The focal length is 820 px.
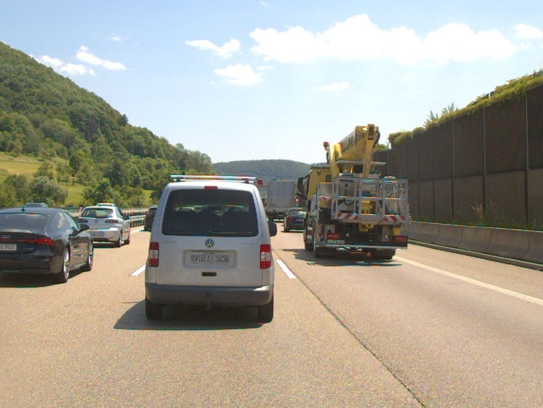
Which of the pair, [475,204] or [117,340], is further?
[475,204]

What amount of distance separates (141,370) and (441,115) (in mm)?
35081

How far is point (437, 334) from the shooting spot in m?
10.1

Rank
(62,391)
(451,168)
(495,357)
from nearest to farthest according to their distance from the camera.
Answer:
(62,391) < (495,357) < (451,168)

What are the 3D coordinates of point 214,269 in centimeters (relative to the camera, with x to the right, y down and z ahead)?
(-71, 77, 1005)

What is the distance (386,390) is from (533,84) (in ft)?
77.8

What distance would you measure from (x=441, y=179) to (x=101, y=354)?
35.2 m

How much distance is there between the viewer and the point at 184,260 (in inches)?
398

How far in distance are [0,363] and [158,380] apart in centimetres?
175

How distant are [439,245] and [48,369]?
2637 cm

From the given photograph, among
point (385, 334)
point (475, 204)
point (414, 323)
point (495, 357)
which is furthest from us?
point (475, 204)

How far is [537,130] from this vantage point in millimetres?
28244

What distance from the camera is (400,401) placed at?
21.4 feet

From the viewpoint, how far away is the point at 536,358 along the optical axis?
848 cm

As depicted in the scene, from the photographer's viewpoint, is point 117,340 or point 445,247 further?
point 445,247

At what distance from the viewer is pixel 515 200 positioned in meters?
30.7

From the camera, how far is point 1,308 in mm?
11843

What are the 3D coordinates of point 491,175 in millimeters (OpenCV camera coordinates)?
(8910, -1096, 33415)

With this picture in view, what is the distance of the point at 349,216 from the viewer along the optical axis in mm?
22432

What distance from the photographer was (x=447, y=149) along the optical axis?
40.5m

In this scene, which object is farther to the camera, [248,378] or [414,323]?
[414,323]

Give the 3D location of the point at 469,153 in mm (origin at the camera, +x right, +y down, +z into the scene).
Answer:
(8784, -2128, 36534)

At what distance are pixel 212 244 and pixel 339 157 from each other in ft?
61.4
